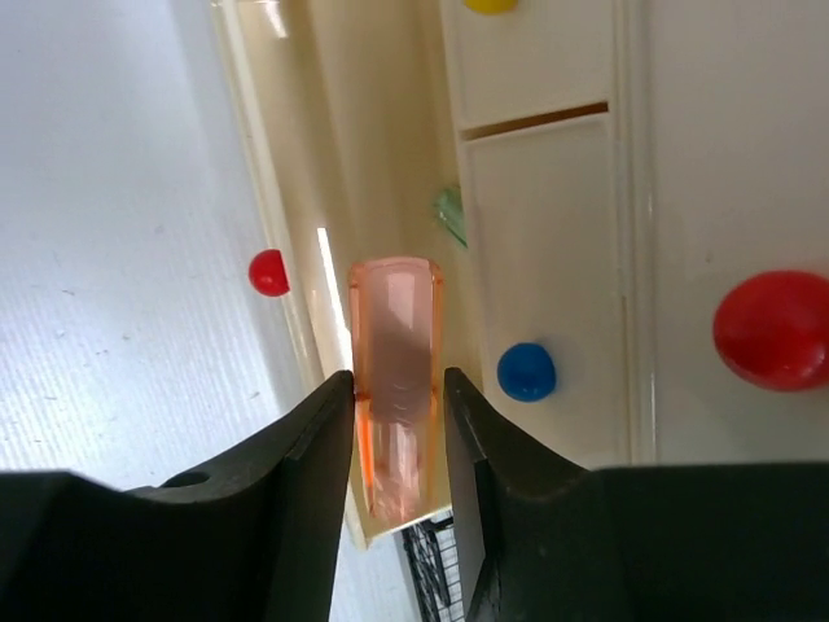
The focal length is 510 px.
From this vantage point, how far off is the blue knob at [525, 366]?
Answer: roughly 0.158 m
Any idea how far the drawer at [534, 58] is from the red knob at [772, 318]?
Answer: roughly 0.087 m
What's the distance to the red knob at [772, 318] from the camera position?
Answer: roughly 0.076 m
